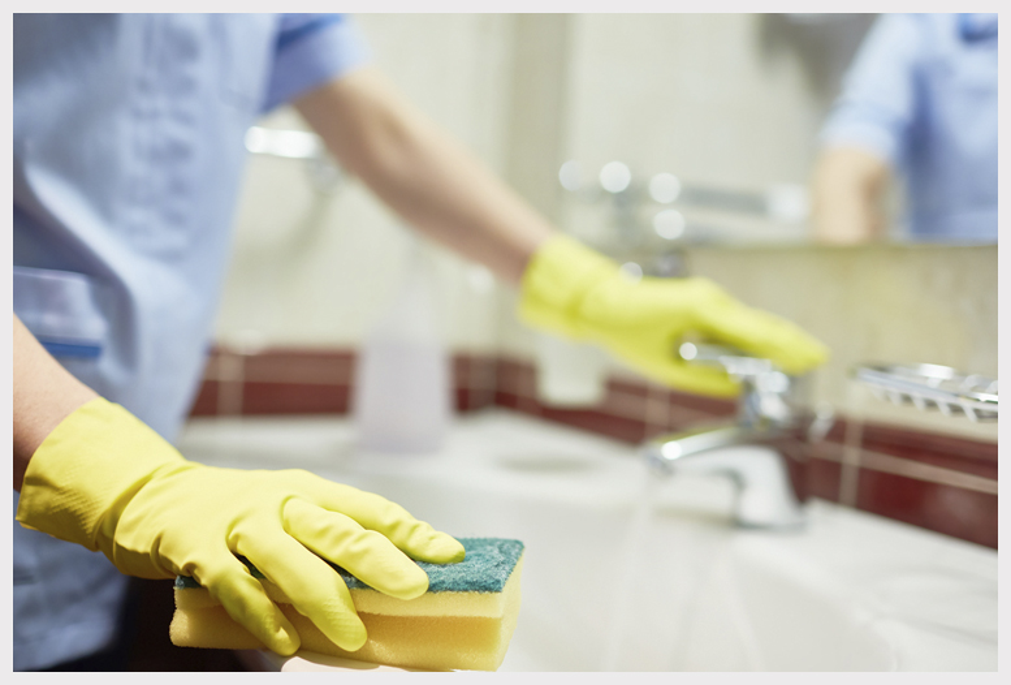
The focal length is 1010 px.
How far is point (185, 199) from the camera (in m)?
0.831
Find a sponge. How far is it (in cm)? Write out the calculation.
Pixel: (390, 624)
Edges: (169, 629), (518, 606)
Size in pixels = √((518 - 169)² + (629 - 606)²) = 350 px
Real size ≈ 17.8 cm
Distance = focal length × real size / size in pixels = 1010 × 17.8 / 350 = 51.4 cm
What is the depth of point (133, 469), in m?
0.573
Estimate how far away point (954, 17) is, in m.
0.834
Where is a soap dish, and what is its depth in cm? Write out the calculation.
Pixel: (932, 388)
Edges: (851, 373), (996, 401)
Size in pixels = √((996 - 851)² + (401 - 373)²) = 148 px
Real size ≈ 9.5 cm
Distance = focal length × real size / size in pixels = 1010 × 9.5 / 148 = 64.8 cm
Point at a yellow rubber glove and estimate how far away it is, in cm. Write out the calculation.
Pixel: (224, 524)
Edges: (29, 465), (427, 586)
Size in pixels = √((427 - 29)² + (586 - 465)²) = 416 px
Real size ≈ 22.3 cm
Distance = focal length × real size / size in pixels = 1010 × 22.3 / 416 = 54.1 cm
